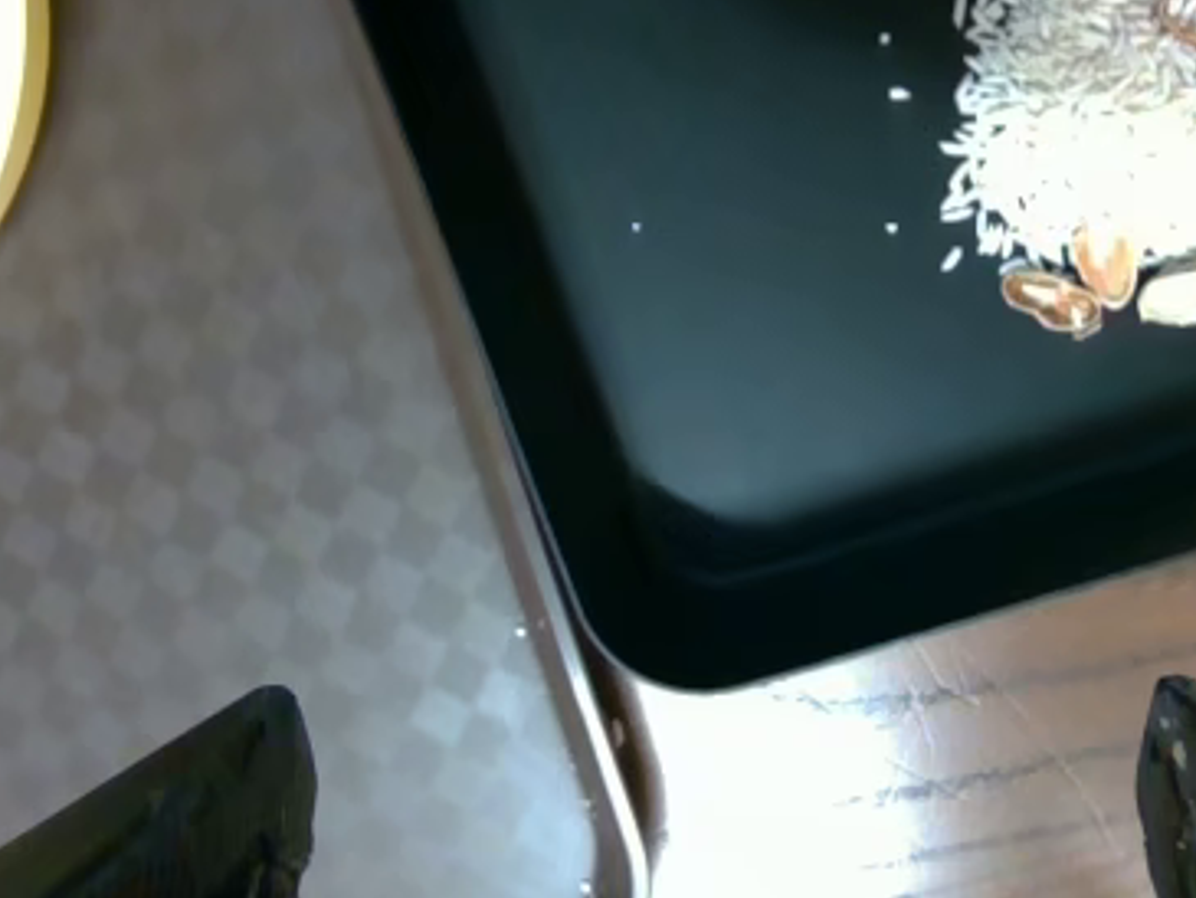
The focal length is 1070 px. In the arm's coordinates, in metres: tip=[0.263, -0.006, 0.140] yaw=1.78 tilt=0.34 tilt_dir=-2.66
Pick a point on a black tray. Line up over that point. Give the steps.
Black tray: pixel (840, 460)
Where the gripper would land: (769, 474)
Error right in the picture ≈ 0.016 m
Error up in the picture ≈ 0.004 m
Picture right, in the arm's axes = (cos(yaw), sin(yaw)) = (cos(1.78), sin(1.78)) = (-0.208, 0.978)
Picture up, in the arm's axes = (-sin(yaw), cos(yaw)) = (-0.978, -0.208)
Move = error right · picture right + error up · picture up = 0.016 · (-0.208, 0.978) + 0.004 · (-0.978, -0.208) = (-0.007, 0.015) m
New position = tip + move = (0.263, -0.006) + (-0.007, 0.015) = (0.256, 0.009) m
Length of the move = √((-0.007)² + 0.015²) = 0.017 m
Lined up before the move (within 0.02 m)? 0.017 < 0.02, so yes
